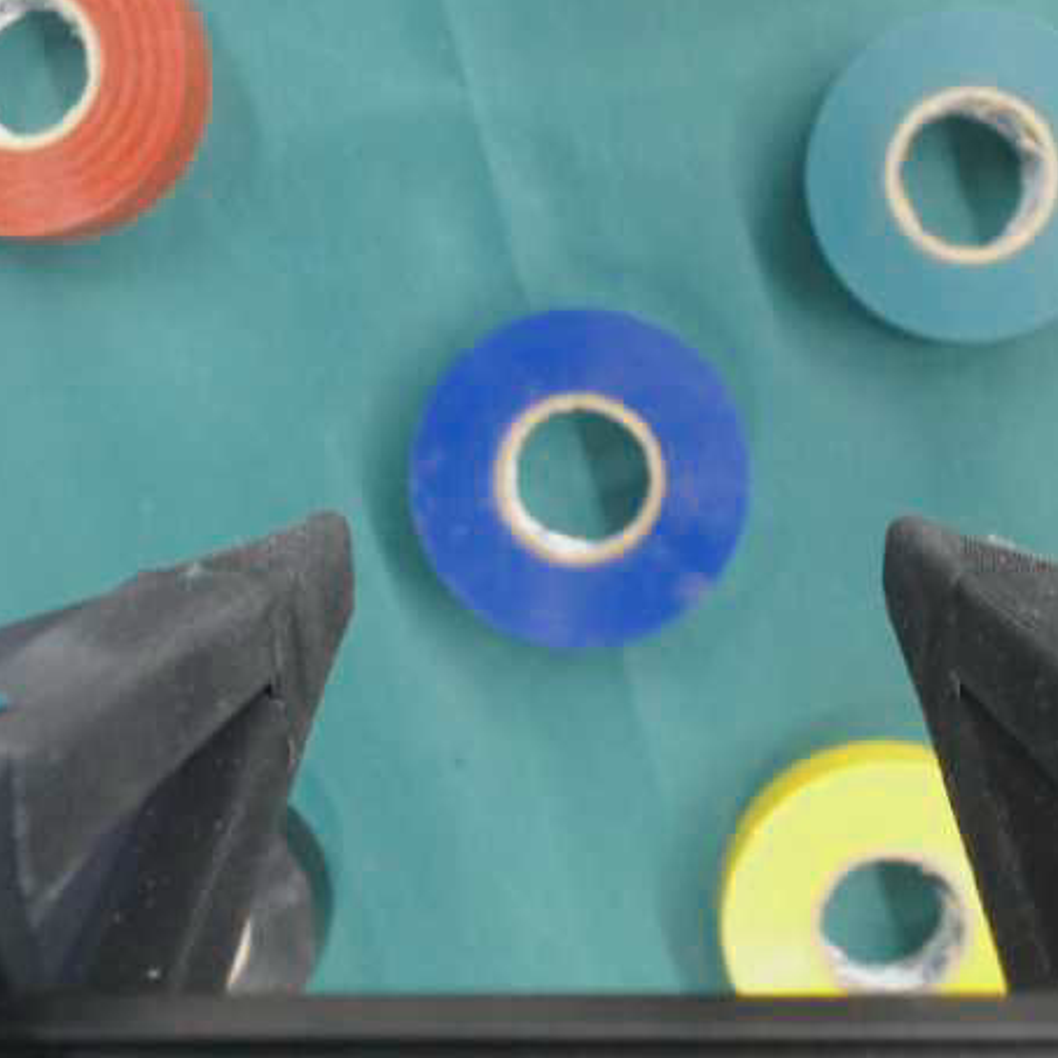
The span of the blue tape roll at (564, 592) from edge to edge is 7.3cm.
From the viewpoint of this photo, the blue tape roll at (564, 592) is 32.8cm away.
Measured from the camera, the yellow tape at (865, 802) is 32.9cm away.
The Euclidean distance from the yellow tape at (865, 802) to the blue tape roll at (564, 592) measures 8.1cm.
